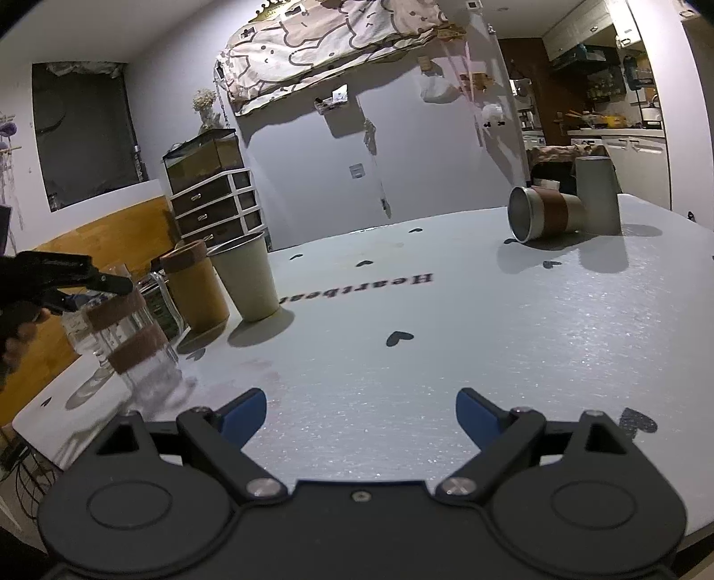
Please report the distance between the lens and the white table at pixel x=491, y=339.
24.5 cm
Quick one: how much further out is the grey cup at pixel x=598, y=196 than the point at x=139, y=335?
9.9 cm
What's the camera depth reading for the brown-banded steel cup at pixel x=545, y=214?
37.2 cm
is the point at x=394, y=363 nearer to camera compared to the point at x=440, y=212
yes
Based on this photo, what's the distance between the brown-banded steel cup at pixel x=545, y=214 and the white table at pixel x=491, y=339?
23.5 cm
